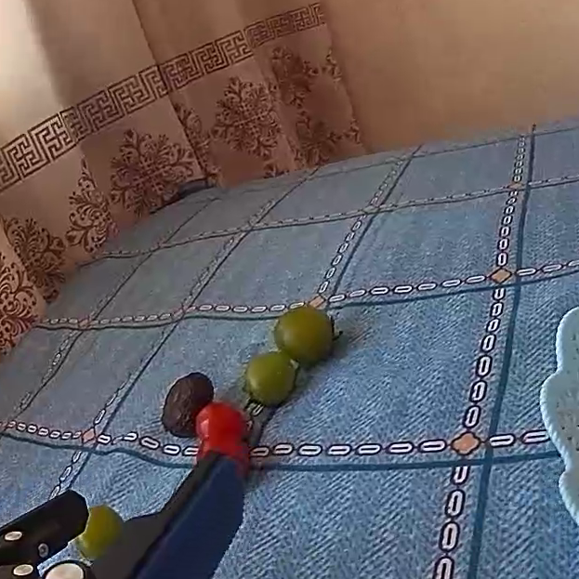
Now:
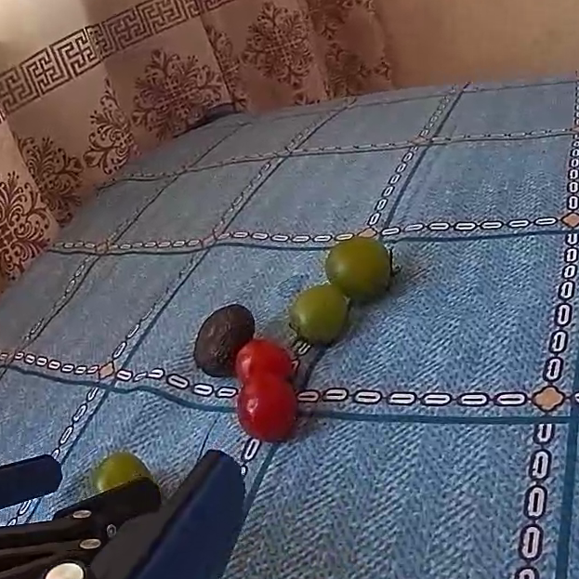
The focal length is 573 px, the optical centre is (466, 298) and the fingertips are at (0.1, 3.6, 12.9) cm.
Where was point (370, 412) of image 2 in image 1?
[311, 463]
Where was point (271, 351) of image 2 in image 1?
[228, 413]
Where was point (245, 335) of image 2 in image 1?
[205, 399]
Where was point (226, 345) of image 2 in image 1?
[188, 409]
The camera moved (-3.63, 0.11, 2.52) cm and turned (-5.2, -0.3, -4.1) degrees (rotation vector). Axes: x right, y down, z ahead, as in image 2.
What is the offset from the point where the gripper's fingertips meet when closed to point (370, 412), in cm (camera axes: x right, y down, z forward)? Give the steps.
Match in image 1: (311, 463)
Lens distortion: too large to triangulate
Depth ≈ 24.3 cm
Right of the camera = (x − centre x) × depth ÷ focal length = (370 − 466) × 24.3 ÷ 573 = -4.1 cm
Down from the camera = (y − centre y) × depth ÷ focal length = (412 − 298) × 24.3 ÷ 573 = 4.8 cm
Offset = (right, down, depth) − fingertips = (-4.1, 4.8, 24.3) − (0.1, 3.6, 12.9) = (-4.2, 1.2, 11.4) cm
Between the fingers? no
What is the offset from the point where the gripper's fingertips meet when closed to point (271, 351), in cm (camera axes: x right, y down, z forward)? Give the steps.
Match in image 1: (228, 413)
Lens distortion: too large to triangulate
Depth ≈ 25.8 cm
Right of the camera ≈ -9.2 cm
Down from the camera ≈ 2.5 cm
Offset = (right, down, depth) − fingertips = (-9.2, 2.5, 25.8) − (0.1, 3.6, 12.9) = (-9.3, -1.1, 12.9) cm
Between the fingers? no
